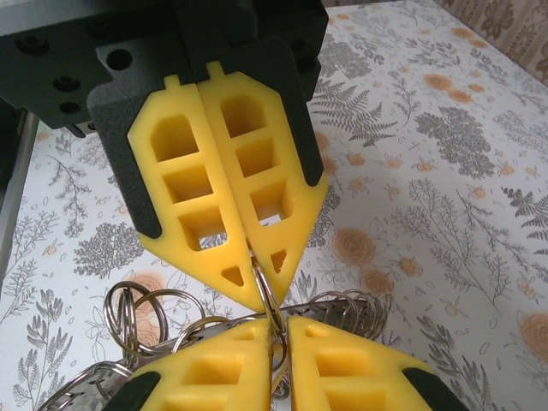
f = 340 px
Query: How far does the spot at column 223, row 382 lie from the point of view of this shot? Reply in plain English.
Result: From the lens, the spot at column 223, row 382 is about 7.3cm away.
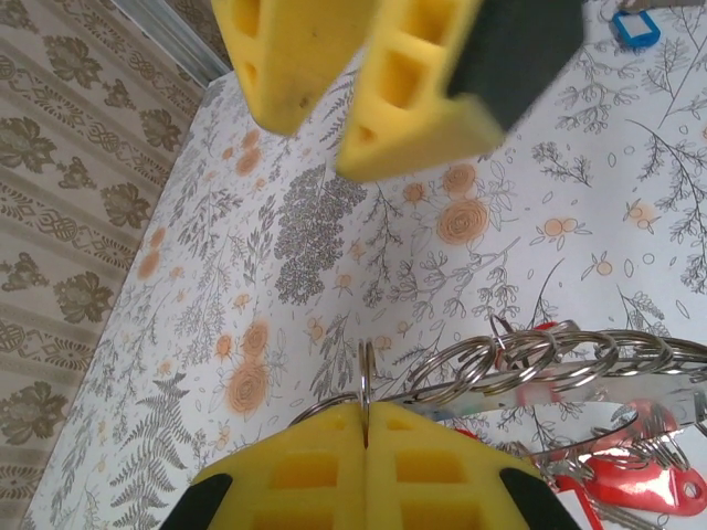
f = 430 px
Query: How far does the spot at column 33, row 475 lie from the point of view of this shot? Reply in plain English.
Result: From the lens, the spot at column 33, row 475 is about 48.1cm away.
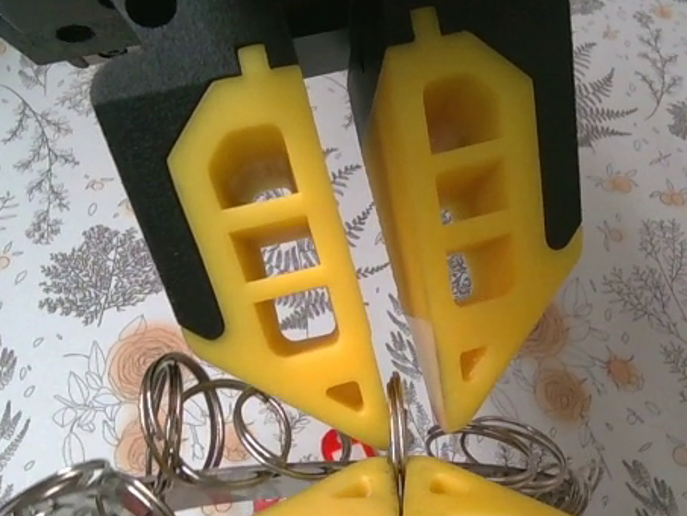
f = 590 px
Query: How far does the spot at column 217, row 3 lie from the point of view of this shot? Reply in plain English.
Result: From the lens, the spot at column 217, row 3 is about 7.8cm away.
